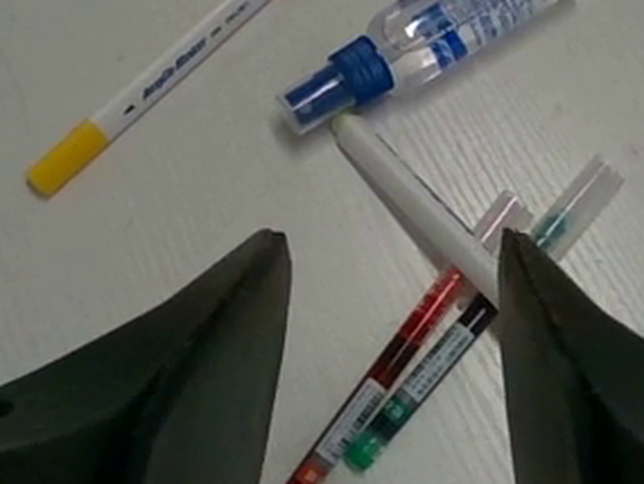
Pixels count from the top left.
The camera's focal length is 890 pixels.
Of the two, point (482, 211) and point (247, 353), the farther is point (482, 211).
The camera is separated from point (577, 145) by 0.331 meters.
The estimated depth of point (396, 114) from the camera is 0.340 meters.
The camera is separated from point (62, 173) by 0.338 meters.
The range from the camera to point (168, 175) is 0.340 meters.
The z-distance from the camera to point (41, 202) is 0.342 meters.
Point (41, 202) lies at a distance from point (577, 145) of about 0.202 meters.
